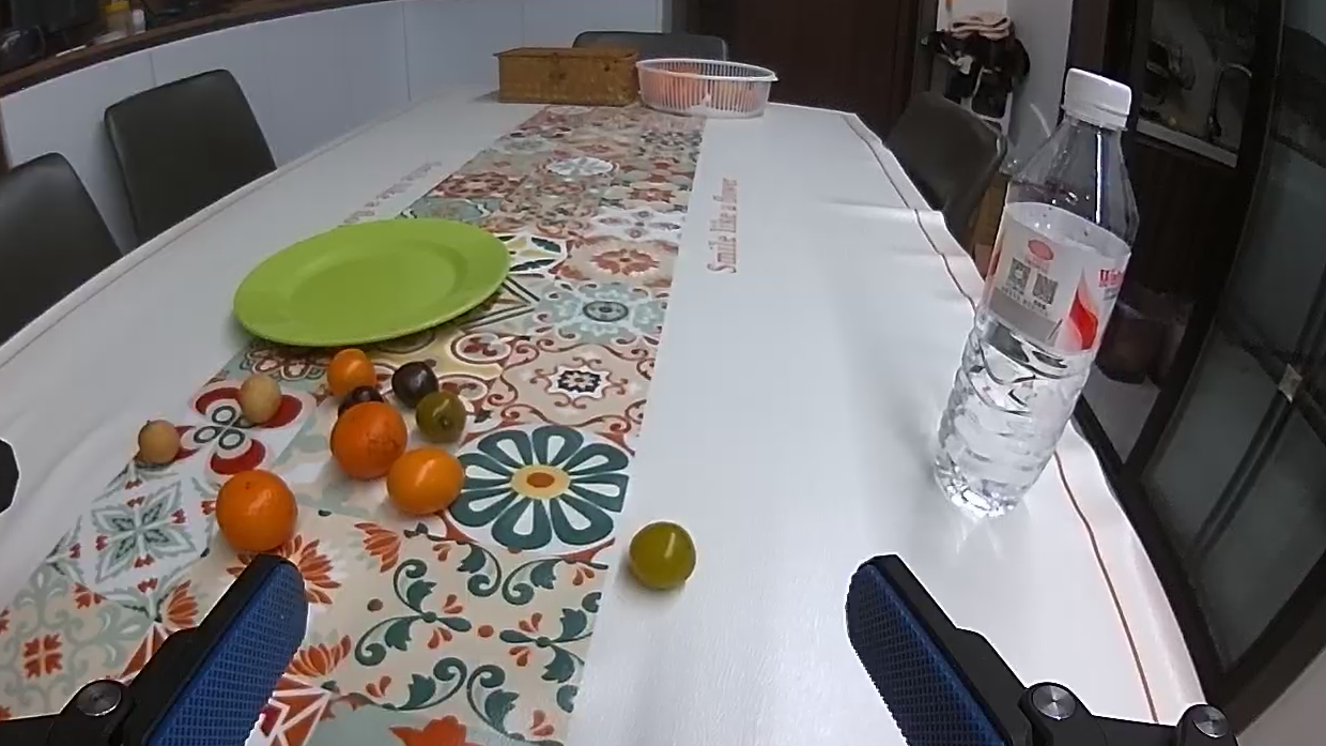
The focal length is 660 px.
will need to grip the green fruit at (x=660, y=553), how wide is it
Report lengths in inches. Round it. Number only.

1

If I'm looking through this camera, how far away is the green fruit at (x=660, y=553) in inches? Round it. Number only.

10

